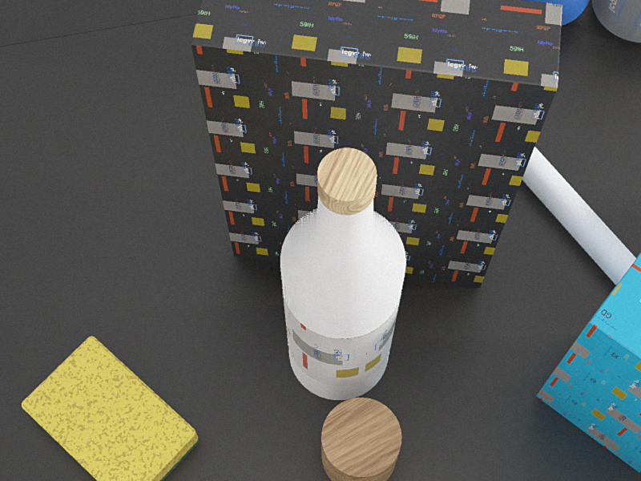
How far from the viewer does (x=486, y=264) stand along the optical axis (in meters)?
0.785

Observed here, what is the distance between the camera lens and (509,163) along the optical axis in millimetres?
639

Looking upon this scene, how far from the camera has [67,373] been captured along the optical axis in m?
0.775

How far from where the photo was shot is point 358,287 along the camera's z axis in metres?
0.608

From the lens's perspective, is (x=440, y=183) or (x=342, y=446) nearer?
(x=440, y=183)

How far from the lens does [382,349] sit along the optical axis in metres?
0.721

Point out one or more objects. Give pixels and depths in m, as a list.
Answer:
- sponge (110,418): 0.762 m
- bottle (341,282): 0.604 m

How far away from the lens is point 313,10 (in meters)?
0.575

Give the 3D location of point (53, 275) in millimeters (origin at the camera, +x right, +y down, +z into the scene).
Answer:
(-211, 28, 836)

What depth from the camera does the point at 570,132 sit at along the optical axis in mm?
886

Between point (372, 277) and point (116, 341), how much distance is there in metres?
0.284

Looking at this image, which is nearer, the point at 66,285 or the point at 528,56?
the point at 528,56

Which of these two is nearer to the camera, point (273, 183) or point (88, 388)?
point (273, 183)

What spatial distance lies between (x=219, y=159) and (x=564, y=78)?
1.186 feet

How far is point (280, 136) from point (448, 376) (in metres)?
0.258

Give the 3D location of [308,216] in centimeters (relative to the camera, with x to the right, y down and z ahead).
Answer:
(-0.7, -1.4, 62.8)

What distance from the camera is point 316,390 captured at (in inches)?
30.92

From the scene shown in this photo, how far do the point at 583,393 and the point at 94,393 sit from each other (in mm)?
348
